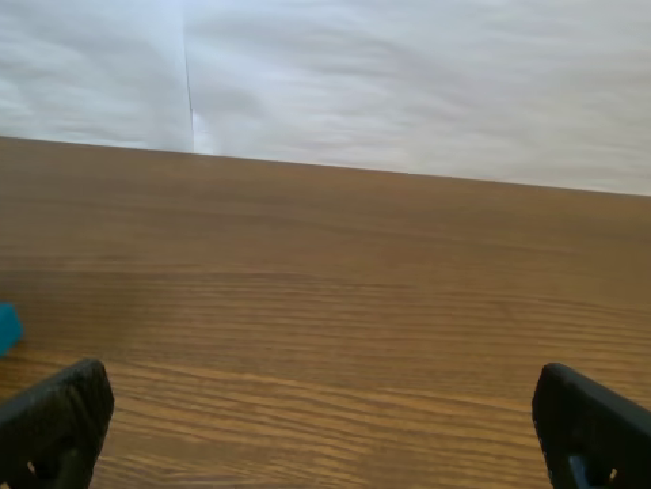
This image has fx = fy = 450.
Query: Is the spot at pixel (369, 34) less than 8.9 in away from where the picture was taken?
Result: no
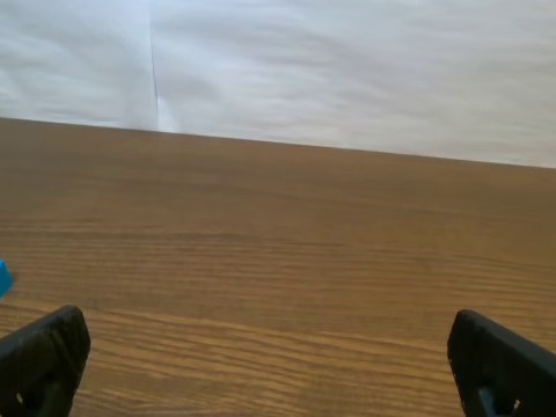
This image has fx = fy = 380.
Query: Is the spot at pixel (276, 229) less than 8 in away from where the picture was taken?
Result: no
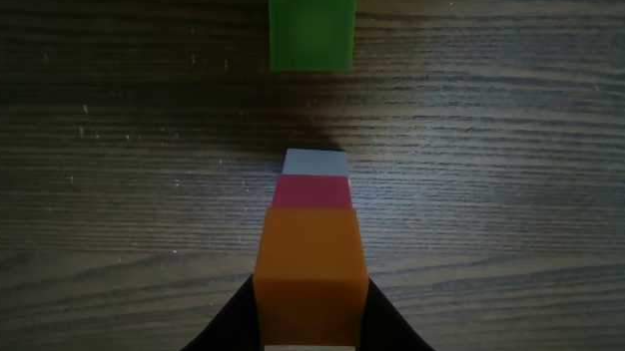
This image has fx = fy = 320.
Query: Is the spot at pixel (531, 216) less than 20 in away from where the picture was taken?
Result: yes
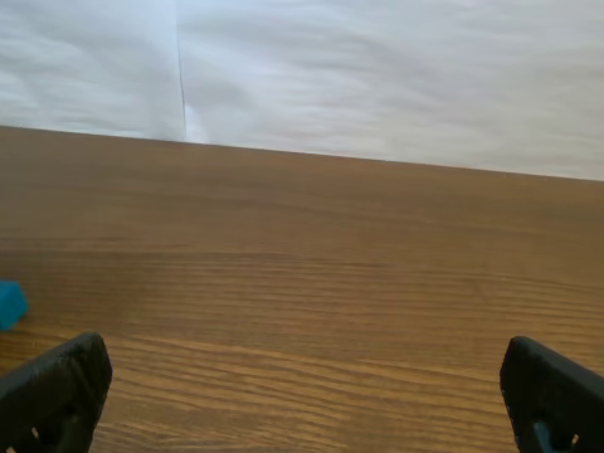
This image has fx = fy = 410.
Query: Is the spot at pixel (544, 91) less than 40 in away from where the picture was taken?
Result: yes
